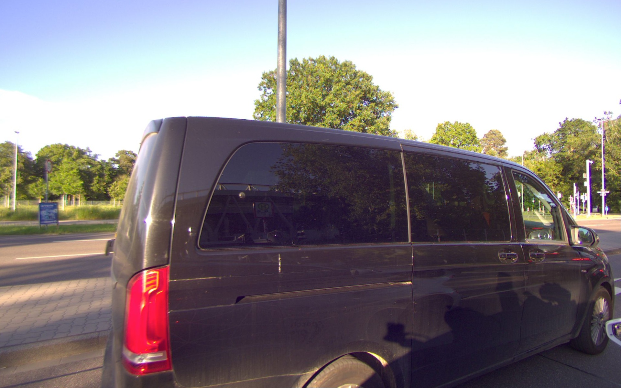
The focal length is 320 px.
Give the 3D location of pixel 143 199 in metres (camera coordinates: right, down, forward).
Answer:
(-0.63, 0.01, 1.18)

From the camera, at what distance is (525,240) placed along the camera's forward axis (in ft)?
9.30

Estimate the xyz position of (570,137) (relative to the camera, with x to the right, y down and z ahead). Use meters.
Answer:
(54.60, -11.97, 67.42)

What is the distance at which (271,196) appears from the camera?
1490mm

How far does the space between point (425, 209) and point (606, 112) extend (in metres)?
72.1

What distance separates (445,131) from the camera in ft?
251

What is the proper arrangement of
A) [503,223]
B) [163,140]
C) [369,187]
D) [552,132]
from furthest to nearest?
[552,132], [503,223], [369,187], [163,140]

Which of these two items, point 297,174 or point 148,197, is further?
point 297,174

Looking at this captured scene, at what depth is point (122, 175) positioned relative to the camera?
1.14 metres

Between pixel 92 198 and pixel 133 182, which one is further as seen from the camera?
pixel 133 182

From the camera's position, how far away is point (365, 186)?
1.61 meters

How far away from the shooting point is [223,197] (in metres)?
1.35

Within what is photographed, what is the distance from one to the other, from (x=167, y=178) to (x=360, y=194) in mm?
959

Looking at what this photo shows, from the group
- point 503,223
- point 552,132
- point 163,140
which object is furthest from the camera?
point 552,132

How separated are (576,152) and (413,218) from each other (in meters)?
86.2

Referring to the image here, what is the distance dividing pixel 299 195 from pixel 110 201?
799 millimetres

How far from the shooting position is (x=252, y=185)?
4.80 feet

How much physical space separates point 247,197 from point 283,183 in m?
0.20

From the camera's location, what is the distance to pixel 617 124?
52.0 m

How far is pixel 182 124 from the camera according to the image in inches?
52.4

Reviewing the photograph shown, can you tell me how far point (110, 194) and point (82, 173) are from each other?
0.12 m

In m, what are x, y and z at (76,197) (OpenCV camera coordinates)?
(-0.84, 0.00, 1.13)

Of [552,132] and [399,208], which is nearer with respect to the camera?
[399,208]
